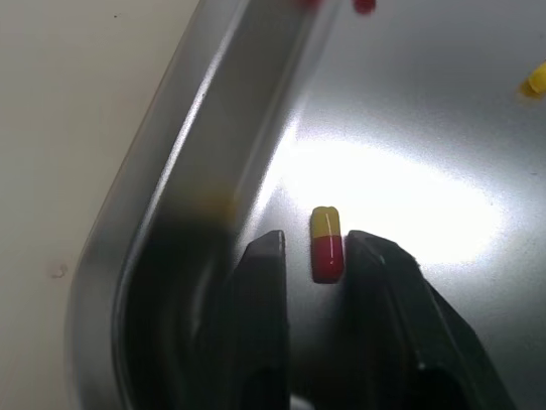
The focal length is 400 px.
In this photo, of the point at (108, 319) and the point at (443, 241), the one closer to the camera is the point at (108, 319).
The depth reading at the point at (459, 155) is 11 cm.
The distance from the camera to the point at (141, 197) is 8 cm.
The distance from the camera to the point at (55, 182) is 12 cm.
